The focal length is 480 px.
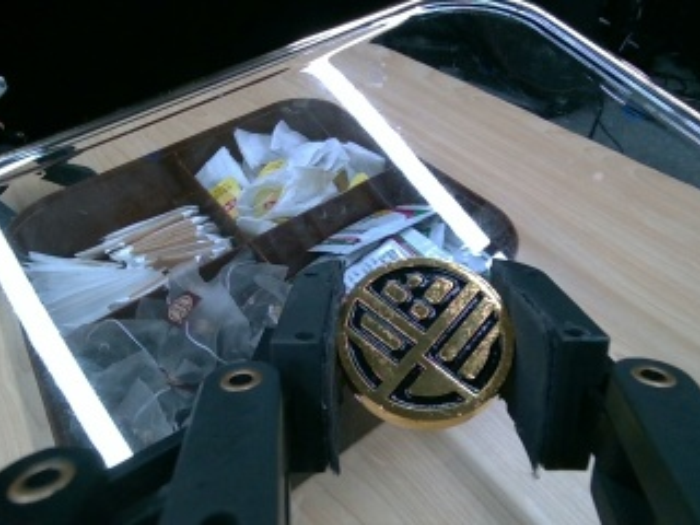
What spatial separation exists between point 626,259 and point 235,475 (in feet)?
1.14

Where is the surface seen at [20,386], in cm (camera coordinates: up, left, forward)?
(-7.8, 20.8, 31.1)

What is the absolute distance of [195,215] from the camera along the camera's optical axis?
35.2 cm

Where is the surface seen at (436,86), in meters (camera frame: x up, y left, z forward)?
(0.198, -0.098, 0.529)

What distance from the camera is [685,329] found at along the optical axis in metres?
0.28

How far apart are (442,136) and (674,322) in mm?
260

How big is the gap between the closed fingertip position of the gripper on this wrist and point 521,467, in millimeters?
179

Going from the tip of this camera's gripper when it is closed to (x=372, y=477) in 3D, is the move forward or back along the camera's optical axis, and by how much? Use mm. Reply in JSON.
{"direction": "forward", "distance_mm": 134}

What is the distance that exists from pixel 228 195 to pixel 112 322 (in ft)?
0.44

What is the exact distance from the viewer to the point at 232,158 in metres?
0.38

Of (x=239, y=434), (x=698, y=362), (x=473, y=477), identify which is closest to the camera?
(x=239, y=434)

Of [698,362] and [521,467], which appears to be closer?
[521,467]

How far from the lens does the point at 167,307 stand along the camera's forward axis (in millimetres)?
267

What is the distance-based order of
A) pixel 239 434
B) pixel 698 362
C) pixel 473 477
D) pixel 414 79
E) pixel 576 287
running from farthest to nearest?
pixel 414 79 > pixel 576 287 > pixel 698 362 > pixel 473 477 > pixel 239 434

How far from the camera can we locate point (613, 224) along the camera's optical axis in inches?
13.90

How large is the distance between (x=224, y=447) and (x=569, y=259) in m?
0.33

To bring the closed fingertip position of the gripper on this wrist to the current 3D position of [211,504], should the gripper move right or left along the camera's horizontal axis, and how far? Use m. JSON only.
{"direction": "left", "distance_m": 0.029}

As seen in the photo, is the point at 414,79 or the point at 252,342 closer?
the point at 252,342

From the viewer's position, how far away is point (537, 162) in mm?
415

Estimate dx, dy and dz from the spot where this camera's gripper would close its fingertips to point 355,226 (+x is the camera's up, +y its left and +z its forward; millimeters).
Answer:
(31, 11, 207)

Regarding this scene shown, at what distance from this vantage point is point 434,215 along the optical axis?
0.988 feet

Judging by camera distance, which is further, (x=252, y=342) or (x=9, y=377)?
(x=9, y=377)

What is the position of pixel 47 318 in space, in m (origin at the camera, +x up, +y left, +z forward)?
(-0.031, 0.166, 0.269)

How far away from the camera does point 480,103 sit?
1.625ft

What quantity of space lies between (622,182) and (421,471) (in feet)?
0.97

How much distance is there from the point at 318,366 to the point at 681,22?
2134mm

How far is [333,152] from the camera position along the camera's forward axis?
0.36 meters
